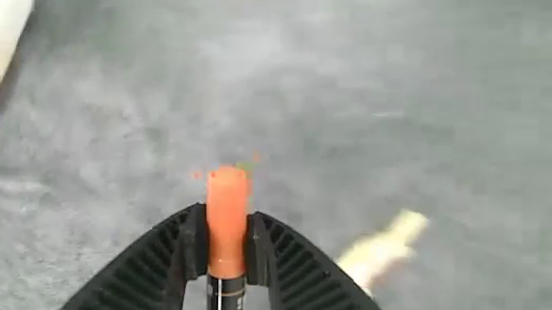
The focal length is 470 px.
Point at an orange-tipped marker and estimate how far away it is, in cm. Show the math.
Pixel: (227, 197)
Endpoints: (207, 281), (245, 281)
Apparent size = 245 − 207 = 38 px
Actual size ≈ 1.0 cm
Distance = focal length × actual size / apparent size = 470 × 1.0 / 38 = 12.4 cm
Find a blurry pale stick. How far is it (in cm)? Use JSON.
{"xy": [384, 247], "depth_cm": 16.1}
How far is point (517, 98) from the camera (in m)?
0.152
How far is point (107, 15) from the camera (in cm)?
14.0
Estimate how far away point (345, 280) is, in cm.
10.2
